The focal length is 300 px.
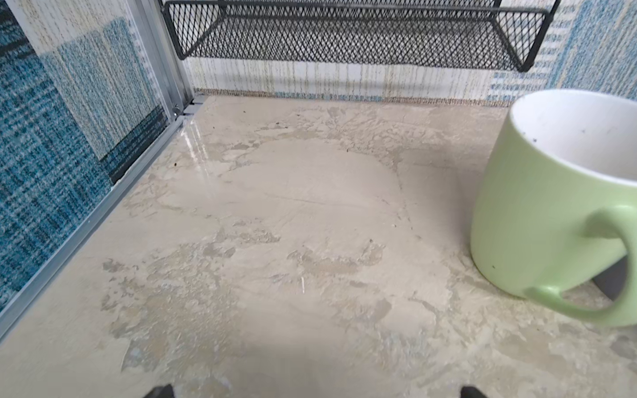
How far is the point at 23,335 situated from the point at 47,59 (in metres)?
0.233

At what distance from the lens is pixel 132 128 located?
39.6 centimetres

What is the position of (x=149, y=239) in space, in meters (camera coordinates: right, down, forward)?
(-0.139, 0.031, 0.244)

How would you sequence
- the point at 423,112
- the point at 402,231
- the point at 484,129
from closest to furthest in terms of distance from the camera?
1. the point at 402,231
2. the point at 484,129
3. the point at 423,112

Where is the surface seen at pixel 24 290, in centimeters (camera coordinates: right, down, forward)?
(-26.5, 7.8, 26.5)

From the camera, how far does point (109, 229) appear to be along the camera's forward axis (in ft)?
0.827

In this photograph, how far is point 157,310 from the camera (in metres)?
0.200

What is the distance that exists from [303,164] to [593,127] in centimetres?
22.0

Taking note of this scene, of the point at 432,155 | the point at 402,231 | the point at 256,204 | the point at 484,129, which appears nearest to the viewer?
the point at 402,231

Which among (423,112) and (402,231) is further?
(423,112)

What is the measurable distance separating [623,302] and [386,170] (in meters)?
0.197

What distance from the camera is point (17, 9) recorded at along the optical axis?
253 mm

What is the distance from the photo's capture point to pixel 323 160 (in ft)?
1.016

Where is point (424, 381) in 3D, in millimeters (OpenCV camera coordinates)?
(59, 96, 167)

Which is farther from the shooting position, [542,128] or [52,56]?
[52,56]

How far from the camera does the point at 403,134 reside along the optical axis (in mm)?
340

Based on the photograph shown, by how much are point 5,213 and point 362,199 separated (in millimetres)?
308

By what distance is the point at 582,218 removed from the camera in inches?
5.41

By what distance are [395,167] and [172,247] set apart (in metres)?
0.213

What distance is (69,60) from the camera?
0.987 feet

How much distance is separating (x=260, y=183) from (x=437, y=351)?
196mm

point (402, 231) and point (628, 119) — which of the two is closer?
point (628, 119)

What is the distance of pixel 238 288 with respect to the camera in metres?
0.210
